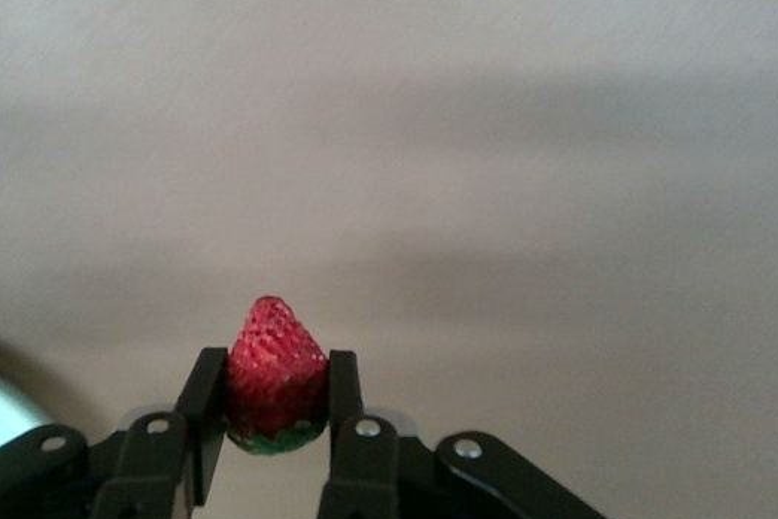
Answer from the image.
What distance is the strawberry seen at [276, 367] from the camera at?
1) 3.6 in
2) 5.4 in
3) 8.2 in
2
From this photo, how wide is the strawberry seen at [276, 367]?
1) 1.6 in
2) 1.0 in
2
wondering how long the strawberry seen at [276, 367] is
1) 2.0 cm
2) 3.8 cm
2
